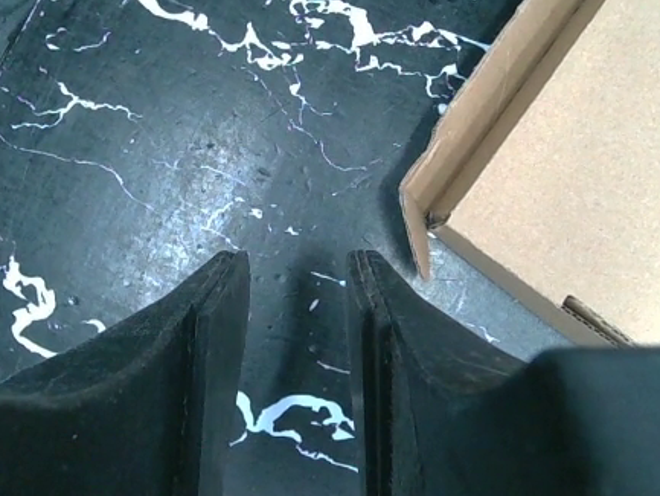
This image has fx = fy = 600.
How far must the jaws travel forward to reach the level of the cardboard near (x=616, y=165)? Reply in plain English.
Along the gripper's pointing direction, the cardboard near (x=616, y=165) lies ahead of the fingertips by 32 mm.
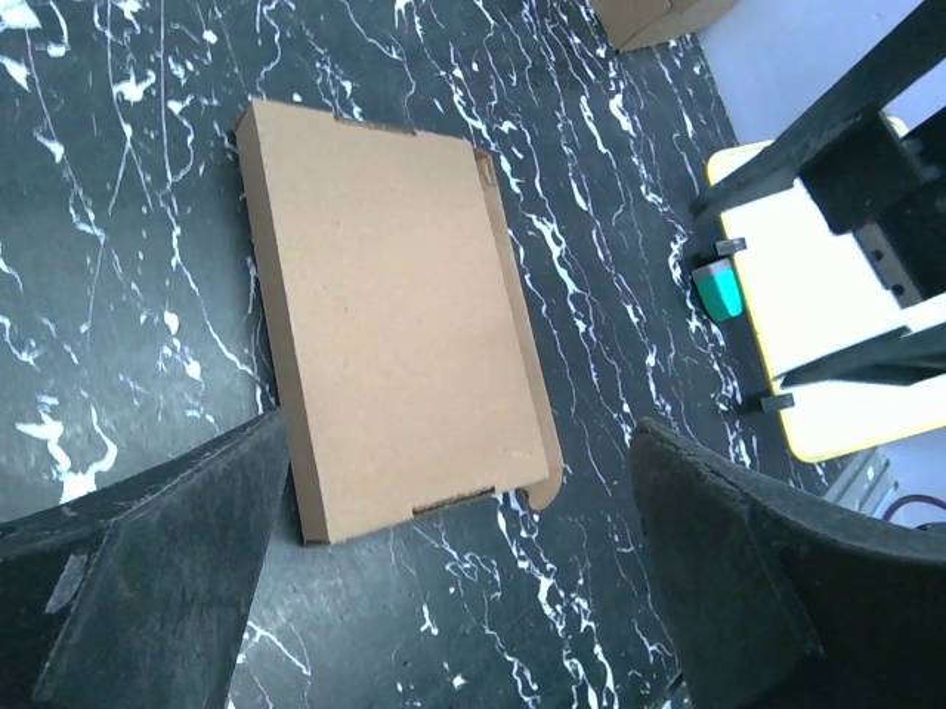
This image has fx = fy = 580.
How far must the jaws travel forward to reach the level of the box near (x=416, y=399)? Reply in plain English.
Along the gripper's pointing direction, the box near (x=416, y=399) lies ahead of the fingertips by 79 mm.
